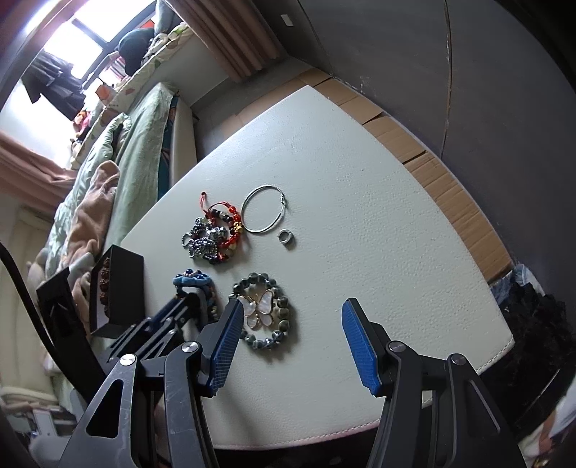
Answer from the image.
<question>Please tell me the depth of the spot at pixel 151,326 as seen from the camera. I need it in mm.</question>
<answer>It's about 175 mm away.</answer>
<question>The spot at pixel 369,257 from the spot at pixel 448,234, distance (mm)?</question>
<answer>62 mm</answer>
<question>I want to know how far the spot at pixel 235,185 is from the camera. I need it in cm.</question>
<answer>Around 24.3 cm.</answer>
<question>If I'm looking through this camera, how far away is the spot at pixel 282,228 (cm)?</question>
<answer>That's 19.7 cm.</answer>
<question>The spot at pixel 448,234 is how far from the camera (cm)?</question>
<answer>The camera is 12.9 cm from the spot at pixel 448,234.</answer>
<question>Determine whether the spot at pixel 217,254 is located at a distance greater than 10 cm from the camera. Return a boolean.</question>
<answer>true</answer>
